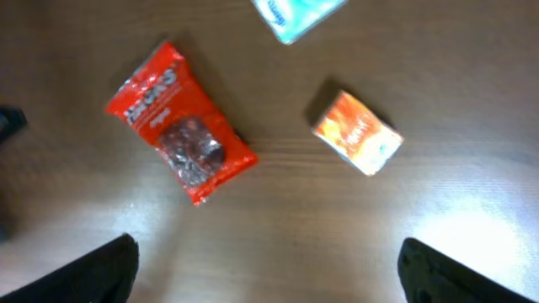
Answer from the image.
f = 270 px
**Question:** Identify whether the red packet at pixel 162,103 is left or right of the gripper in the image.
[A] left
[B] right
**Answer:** A

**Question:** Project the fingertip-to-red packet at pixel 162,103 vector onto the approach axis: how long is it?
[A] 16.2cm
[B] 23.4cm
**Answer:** B

